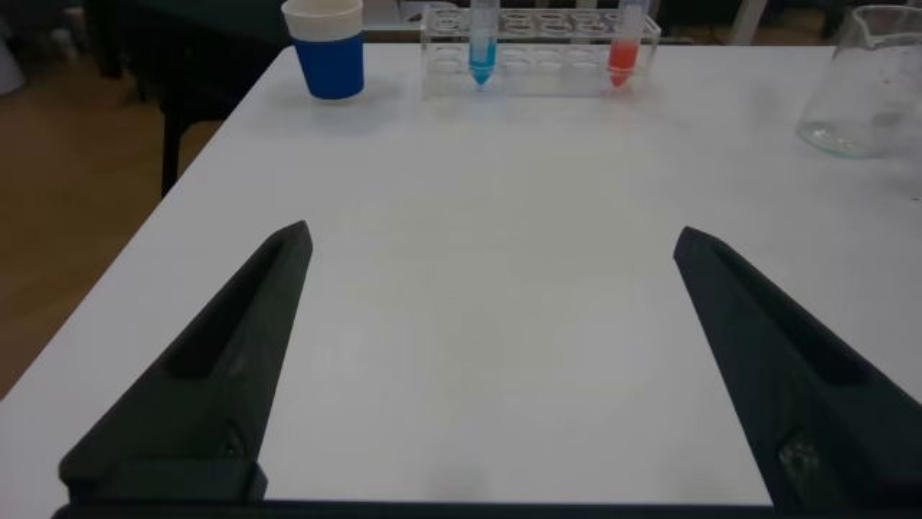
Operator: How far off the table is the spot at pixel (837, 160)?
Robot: 0.0cm.
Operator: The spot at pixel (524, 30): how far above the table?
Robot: 5.6cm.
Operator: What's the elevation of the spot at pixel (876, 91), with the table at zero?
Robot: 6.1cm.
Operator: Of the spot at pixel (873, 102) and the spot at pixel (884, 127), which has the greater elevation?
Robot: The spot at pixel (873, 102).
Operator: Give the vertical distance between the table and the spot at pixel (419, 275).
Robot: 0.0cm.
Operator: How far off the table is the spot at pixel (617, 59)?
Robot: 4.0cm.
